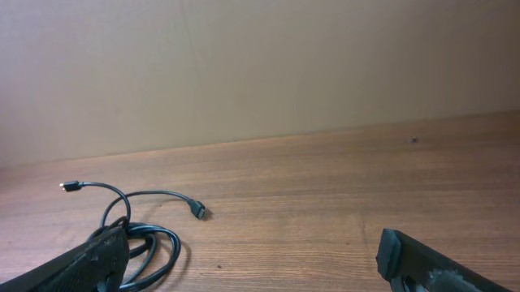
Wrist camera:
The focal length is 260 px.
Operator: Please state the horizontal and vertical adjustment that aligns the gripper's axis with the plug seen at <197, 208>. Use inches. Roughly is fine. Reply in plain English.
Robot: The in-plane displacement from the gripper axis to the plug seen at <197, 208> amounts to 4 inches left and 7 inches down.
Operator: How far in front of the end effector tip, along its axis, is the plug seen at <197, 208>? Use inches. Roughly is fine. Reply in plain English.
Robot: Along where the gripper points, the separation between its tips and the plug seen at <197, 208> is 10 inches.
